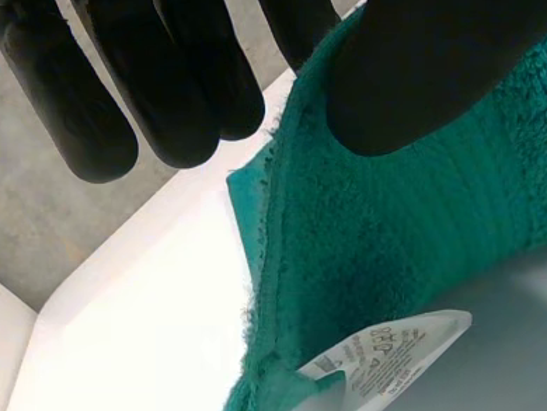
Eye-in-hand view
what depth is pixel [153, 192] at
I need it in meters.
0.670
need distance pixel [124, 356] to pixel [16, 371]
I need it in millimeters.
224
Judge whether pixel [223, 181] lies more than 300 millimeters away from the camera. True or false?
true
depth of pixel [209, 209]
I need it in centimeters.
48.9
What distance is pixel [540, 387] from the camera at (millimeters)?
167
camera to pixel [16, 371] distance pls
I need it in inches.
21.5
